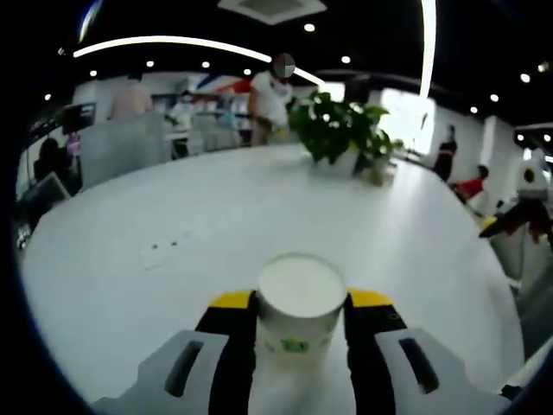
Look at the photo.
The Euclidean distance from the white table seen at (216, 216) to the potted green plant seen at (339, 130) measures 16.3 in.
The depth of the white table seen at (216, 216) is 12.3 in.
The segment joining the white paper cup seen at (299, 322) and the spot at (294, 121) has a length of 24.1 in.
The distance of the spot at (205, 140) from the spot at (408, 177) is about 86.4 in.
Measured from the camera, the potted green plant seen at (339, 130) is 19.6 in away.
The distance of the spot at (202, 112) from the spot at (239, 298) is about 204.9 in.
